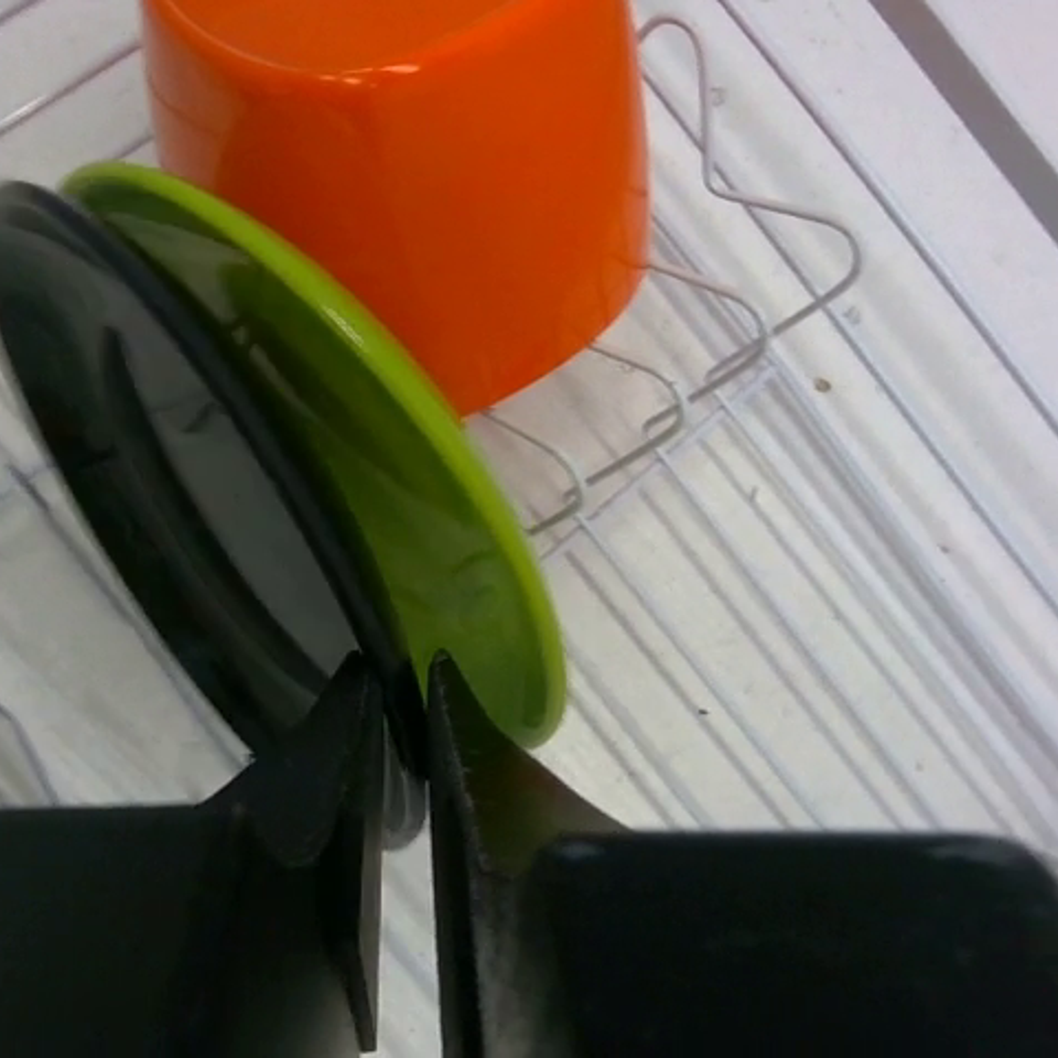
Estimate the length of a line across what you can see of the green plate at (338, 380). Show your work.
True size ≈ 11.3 cm
Opposite edges: (165, 173), (561, 716)
Size in pixels = √((561 - 165)² + (716 - 173)²) = 672 px
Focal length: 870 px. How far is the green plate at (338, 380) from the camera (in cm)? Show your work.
Distance = focal length · true size / size in pixels = 870 · 11.3 / 672 = 14.6 cm
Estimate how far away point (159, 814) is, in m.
0.038
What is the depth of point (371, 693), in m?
0.125
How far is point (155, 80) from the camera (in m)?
0.165
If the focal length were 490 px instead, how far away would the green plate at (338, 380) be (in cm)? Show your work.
Distance = focal length · true size / size in pixels = 490 · 11.3 / 672 = 8.2 cm
